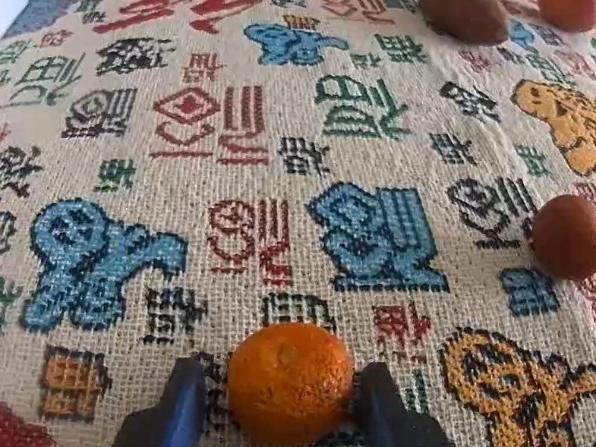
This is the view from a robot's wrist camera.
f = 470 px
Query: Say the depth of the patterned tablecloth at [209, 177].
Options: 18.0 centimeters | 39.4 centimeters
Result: 18.0 centimeters
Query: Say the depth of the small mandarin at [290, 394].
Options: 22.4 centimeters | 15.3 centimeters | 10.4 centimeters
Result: 10.4 centimeters
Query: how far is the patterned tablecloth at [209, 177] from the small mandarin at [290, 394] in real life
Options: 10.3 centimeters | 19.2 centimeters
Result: 10.3 centimeters
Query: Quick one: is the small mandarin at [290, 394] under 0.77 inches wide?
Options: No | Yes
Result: No
